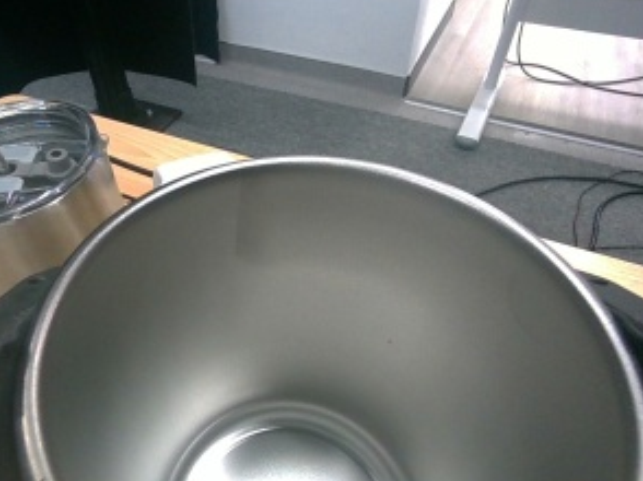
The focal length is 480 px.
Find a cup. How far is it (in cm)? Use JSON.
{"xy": [351, 322], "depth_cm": 10.3}
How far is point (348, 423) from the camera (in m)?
0.112
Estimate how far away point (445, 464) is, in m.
0.095
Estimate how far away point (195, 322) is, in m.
0.098
